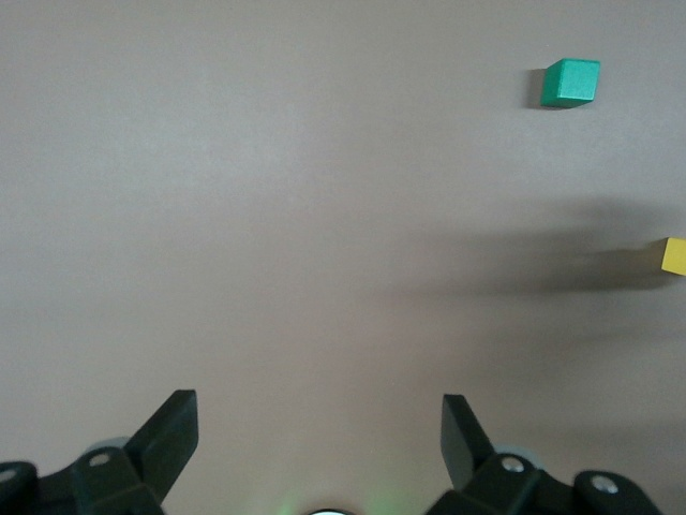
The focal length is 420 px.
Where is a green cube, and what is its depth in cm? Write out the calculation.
Pixel: (570, 82)
Opposite edges: (543, 81), (597, 86)
Size in the image = √((597 - 543)² + (86 - 81)²) = 54 px
Real size ≈ 6.8 cm
Depth = focal length · real size / size in the image = 420 · 6.8 / 54 = 52.9 cm
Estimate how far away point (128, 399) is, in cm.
67.3
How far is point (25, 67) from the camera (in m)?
0.580
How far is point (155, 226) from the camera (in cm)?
62.1
